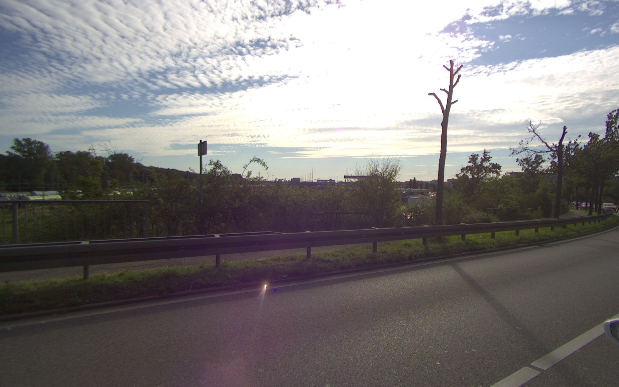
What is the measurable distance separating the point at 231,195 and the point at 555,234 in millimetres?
13215

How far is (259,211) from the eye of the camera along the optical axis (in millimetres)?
9659

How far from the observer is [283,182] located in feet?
33.1

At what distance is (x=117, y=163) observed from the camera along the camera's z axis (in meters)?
12.8

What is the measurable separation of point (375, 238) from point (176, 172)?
550cm

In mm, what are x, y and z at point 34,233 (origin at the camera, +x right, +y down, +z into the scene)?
(-6332, 829, 7239)

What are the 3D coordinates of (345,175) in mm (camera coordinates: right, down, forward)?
(1442, -835, 13454)

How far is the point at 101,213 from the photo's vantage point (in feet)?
27.9

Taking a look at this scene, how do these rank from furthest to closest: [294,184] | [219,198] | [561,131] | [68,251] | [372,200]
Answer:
1. [561,131]
2. [372,200]
3. [294,184]
4. [219,198]
5. [68,251]

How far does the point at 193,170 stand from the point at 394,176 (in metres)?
8.71

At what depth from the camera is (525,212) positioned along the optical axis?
23559 mm

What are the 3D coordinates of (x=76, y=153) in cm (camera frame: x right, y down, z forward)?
(-797, -140, 1077)

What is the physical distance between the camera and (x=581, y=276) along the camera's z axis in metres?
6.40

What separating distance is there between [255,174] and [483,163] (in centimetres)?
3187

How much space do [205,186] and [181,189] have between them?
2.37 ft

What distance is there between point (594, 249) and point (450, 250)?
5.52 metres

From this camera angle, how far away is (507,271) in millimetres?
6661

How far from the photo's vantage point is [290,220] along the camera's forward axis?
9.75 m

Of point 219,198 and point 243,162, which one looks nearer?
point 219,198

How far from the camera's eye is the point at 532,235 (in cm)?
1224

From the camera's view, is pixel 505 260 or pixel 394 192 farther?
pixel 394 192

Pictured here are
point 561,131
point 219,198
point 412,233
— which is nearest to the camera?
point 412,233
